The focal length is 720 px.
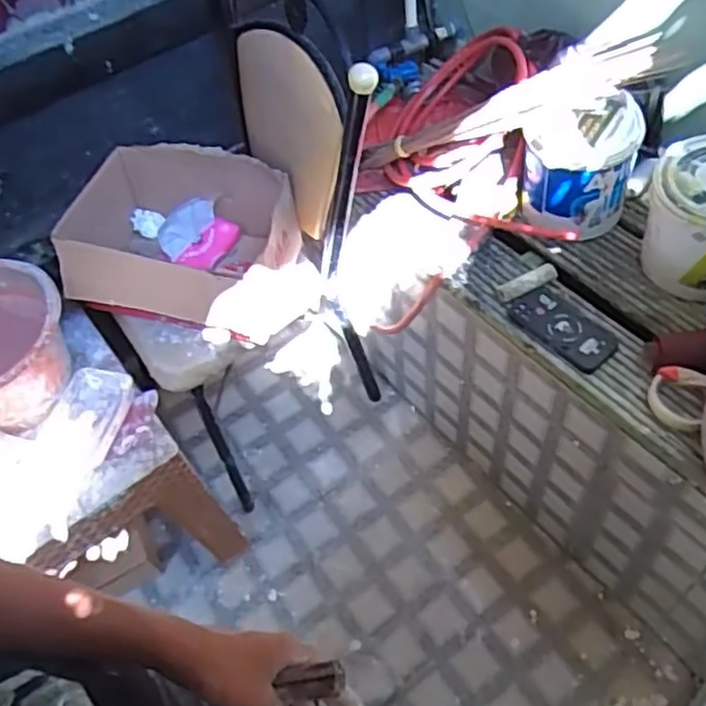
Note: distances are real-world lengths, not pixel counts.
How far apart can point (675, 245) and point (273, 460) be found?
960 mm

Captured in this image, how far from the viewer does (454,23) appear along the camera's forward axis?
1.450m

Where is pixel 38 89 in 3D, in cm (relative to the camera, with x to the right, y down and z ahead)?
(-47.2, -39.6, 104.7)

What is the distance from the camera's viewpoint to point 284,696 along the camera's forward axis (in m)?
0.584

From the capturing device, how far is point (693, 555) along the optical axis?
1.123 metres

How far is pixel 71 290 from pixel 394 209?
1.919 ft

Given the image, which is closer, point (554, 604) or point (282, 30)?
point (282, 30)

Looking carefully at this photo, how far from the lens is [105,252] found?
111.6 cm

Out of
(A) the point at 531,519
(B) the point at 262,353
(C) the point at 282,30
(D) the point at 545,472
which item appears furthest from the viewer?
(B) the point at 262,353

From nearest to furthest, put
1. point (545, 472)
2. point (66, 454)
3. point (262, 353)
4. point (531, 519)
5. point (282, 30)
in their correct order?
point (282, 30), point (66, 454), point (545, 472), point (531, 519), point (262, 353)

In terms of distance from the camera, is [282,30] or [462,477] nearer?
[282,30]

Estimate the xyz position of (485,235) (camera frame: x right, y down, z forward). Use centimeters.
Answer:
(23.0, -20.5, 123.8)

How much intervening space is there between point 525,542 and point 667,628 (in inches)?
11.55

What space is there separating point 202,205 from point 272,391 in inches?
25.52

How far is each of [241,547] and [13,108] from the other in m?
0.942

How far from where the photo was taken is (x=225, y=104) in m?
1.246

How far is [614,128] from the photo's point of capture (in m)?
1.077

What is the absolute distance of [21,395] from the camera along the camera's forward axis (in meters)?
1.108

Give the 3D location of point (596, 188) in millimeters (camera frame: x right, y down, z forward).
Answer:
(392, -266, 1144)

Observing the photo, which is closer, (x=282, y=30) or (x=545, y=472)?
(x=282, y=30)

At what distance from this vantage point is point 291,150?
1210mm

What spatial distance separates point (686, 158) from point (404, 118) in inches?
24.07

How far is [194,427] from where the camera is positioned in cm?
164.9
